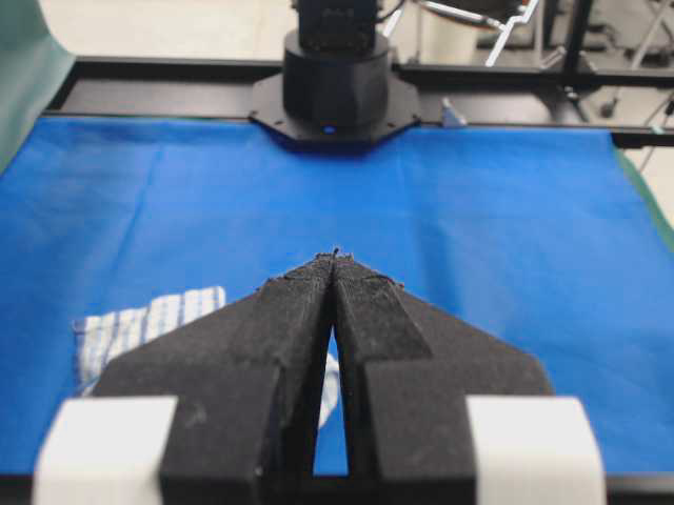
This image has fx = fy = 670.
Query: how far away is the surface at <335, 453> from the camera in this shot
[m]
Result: About 0.429 m.
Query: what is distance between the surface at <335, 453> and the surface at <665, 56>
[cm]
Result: About 312.5 cm.
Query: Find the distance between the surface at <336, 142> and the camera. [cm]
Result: About 77.9 cm.
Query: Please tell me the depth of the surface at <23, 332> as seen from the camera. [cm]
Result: About 51.5 cm.
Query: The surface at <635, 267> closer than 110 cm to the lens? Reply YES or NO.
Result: YES.
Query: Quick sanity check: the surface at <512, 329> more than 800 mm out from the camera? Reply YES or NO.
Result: NO.
